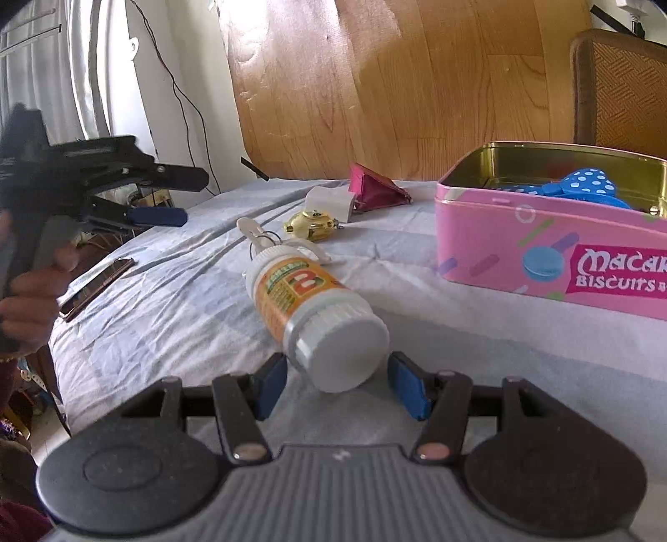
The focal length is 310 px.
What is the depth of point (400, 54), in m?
0.382
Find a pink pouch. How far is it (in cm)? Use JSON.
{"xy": [376, 191], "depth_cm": 37.8}
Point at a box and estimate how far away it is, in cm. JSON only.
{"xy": [570, 251], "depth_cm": 15.2}
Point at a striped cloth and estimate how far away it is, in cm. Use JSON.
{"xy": [181, 315], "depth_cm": 25.5}
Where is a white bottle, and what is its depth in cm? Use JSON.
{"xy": [327, 330], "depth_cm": 11.8}
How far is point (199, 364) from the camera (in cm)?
19.5
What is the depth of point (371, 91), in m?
0.448
